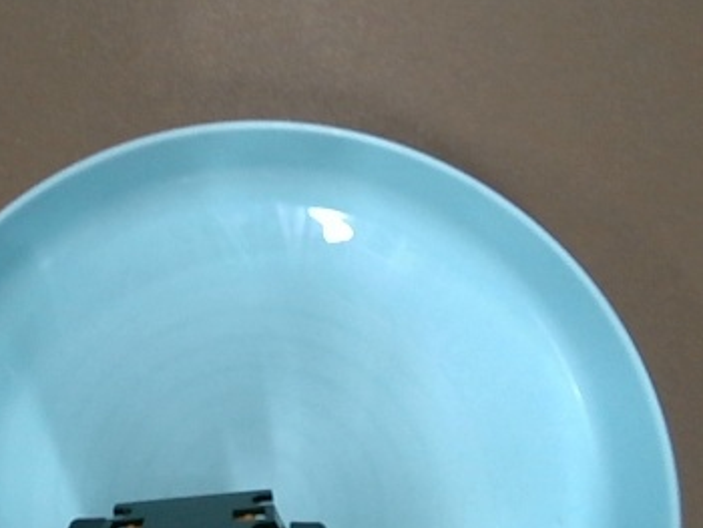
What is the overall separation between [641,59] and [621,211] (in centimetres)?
3.7

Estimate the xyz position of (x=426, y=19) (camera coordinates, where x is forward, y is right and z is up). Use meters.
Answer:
(0.193, 0.017, 0.059)

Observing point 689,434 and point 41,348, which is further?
point 689,434

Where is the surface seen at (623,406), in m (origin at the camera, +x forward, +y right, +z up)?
(0.185, 0.061, -0.033)

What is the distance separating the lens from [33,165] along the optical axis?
18.4 centimetres

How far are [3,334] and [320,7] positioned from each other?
0.362 ft

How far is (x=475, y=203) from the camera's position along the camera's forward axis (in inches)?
7.10

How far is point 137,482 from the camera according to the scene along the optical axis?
0.184 metres

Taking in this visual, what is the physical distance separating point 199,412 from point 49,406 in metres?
0.037

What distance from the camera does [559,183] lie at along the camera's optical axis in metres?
0.197

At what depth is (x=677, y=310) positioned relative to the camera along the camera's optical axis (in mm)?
200

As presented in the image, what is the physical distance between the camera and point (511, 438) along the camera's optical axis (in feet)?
0.628

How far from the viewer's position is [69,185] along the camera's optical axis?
171 mm

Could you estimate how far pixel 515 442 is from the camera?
192 millimetres

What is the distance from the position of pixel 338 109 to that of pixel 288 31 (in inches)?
0.88

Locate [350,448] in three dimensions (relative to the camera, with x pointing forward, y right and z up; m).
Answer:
(0.189, -0.001, -0.045)

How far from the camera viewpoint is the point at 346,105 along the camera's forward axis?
192 mm

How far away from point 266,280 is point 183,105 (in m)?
0.047

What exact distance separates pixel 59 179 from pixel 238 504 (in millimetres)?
82
